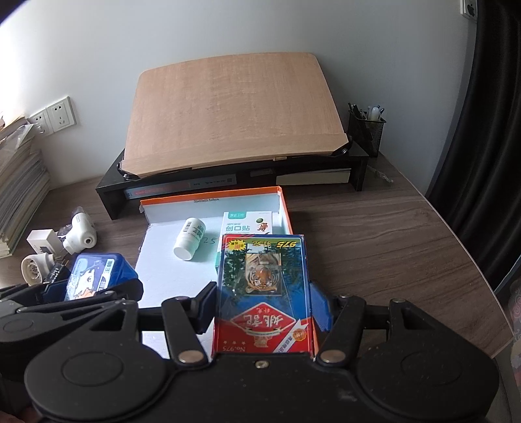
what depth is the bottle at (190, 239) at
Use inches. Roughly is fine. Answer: 12 in
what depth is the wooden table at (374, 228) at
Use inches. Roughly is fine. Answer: 14 in
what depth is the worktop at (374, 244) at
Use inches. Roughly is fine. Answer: 13 in
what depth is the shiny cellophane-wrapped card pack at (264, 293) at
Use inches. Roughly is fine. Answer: 5 in
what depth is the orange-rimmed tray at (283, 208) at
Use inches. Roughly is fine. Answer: 13 in
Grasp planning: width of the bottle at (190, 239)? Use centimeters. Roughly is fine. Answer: 3 cm
